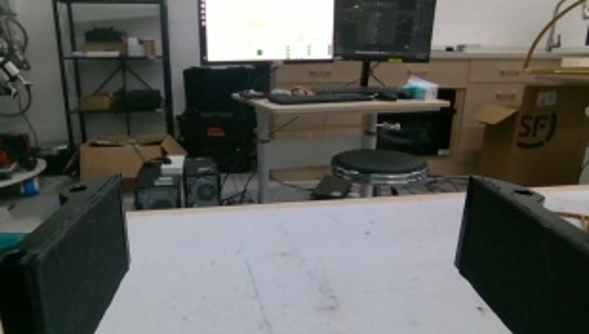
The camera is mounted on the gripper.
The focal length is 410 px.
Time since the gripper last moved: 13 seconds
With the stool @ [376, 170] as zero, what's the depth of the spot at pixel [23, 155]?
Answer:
It's 128 cm farther away.
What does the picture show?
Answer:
A cluttered workshop or lab seen between two black gripper jaws over a white tabletop, with a desk, monitors, a round stool, shelves and cardboard boxes behind.
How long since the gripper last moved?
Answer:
The gripper last moved 13 seconds ago.
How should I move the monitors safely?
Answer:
Unplug their cables first, then support each one with both hands and avoid pressing on the screen.
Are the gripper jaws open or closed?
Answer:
Open
